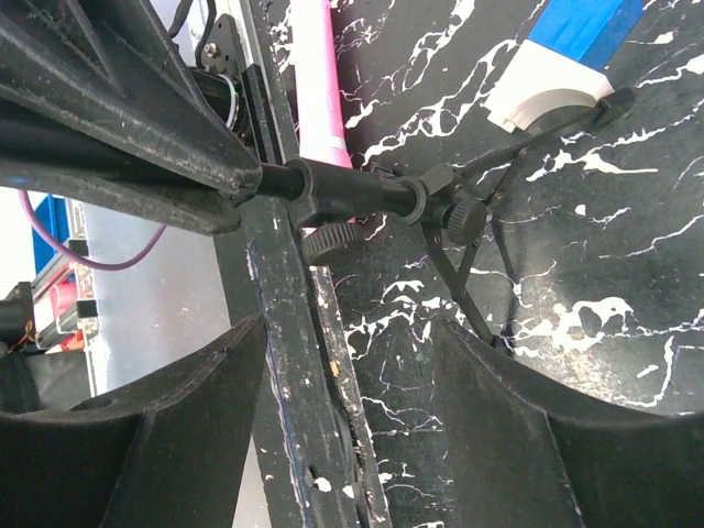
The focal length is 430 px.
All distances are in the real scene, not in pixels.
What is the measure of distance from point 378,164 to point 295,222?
0.197m

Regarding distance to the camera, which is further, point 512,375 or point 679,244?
point 679,244

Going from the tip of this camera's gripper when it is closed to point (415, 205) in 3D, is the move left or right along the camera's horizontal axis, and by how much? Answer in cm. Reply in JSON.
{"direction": "right", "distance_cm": 2.9}

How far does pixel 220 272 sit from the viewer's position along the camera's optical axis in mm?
472

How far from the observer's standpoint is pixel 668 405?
0.705 ft

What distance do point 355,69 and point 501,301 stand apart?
8.39 inches

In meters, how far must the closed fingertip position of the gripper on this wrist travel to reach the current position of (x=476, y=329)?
0.149

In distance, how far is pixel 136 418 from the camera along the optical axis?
6.3 cm

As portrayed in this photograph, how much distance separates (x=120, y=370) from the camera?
2.163 ft

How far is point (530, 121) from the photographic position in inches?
9.85

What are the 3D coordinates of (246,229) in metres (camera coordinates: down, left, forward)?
(-0.040, 0.108, 0.440)

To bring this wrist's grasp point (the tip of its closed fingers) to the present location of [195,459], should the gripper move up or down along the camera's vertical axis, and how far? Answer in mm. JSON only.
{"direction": "down", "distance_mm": 18}

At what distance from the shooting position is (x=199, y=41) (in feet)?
1.598

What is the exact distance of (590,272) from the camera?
23.7cm

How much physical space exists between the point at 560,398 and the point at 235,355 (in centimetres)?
7.6

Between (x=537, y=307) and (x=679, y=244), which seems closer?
(x=679, y=244)

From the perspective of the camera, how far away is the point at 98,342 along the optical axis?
719 millimetres

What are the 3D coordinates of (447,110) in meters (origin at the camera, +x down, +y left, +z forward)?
(-0.107, -0.064, 0.291)

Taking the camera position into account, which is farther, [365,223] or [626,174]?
[365,223]

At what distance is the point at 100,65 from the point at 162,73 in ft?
0.070

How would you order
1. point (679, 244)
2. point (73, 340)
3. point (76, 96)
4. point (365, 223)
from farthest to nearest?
point (73, 340)
point (365, 223)
point (679, 244)
point (76, 96)

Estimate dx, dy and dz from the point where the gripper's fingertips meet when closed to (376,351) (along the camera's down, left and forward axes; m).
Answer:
(0.045, -0.020, 0.186)

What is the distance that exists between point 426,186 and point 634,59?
5.41 inches

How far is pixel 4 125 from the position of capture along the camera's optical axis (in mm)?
88

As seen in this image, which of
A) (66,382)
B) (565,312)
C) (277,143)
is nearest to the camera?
(565,312)

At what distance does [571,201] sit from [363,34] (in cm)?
20.8

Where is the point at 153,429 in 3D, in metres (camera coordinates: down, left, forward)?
(0.025, 0.031, 0.066)
